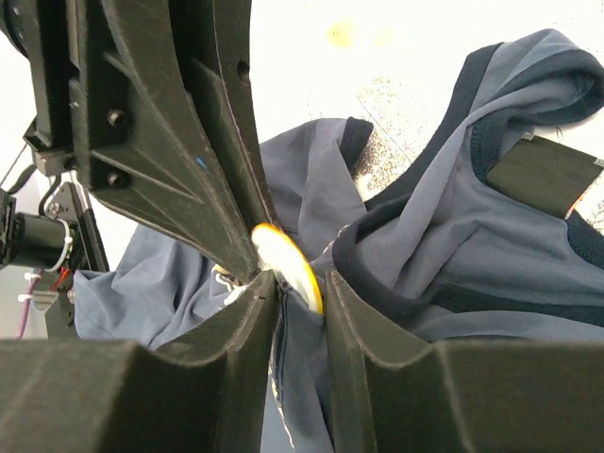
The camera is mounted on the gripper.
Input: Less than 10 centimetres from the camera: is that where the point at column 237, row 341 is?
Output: yes
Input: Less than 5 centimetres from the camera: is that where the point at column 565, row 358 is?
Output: yes
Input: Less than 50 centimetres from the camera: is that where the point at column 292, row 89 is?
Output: yes
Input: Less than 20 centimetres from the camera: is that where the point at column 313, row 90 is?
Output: no
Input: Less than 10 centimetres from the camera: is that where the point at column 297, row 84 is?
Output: no
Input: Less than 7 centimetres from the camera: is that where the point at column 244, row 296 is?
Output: no
